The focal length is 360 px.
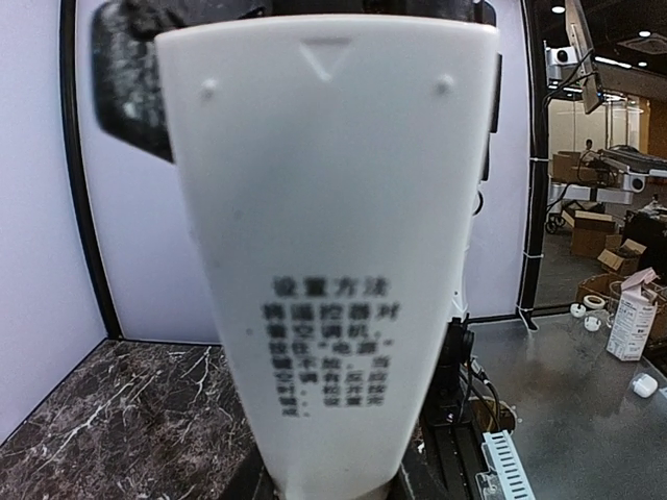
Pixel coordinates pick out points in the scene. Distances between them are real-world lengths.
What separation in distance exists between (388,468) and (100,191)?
875 mm

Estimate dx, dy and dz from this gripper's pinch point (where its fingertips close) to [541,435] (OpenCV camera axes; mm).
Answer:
(316, 217, 319)

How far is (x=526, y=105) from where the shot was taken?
1.956 ft

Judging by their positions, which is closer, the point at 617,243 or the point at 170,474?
the point at 170,474

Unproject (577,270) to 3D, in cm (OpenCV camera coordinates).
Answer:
(209.7, 15.6, 245.4)

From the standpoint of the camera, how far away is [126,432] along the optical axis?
47.2 centimetres

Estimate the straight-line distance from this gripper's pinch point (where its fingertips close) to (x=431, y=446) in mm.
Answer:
428

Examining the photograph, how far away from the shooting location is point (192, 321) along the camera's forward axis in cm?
80.9

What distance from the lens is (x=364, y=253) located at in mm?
45

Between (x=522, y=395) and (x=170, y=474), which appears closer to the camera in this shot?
(x=170, y=474)

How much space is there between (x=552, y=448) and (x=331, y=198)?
1.806ft

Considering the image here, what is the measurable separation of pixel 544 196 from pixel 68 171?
1.06 meters

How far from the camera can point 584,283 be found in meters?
1.63

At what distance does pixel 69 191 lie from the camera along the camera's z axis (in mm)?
695

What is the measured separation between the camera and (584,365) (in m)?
0.53

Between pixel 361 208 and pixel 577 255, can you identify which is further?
pixel 577 255

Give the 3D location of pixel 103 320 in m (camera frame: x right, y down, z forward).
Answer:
(-0.578, 0.180, 0.804)

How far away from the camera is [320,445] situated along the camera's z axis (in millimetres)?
62

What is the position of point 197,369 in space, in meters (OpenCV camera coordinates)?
(-0.251, 0.233, 0.652)

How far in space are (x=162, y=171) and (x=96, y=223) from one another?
0.24m

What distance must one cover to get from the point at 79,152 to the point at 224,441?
711 millimetres

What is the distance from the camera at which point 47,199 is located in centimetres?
62.1

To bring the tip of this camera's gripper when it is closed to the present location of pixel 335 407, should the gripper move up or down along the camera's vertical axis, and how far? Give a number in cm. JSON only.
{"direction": "up", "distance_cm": 2.8}

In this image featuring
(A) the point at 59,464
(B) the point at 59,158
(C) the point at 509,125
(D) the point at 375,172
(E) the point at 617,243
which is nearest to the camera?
(D) the point at 375,172

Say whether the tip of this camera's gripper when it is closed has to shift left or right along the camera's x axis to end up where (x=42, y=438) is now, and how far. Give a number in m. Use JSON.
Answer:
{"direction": "left", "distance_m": 0.493}

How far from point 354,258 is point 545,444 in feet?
1.78

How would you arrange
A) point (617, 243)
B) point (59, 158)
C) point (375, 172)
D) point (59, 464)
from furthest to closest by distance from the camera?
point (617, 243), point (59, 158), point (59, 464), point (375, 172)
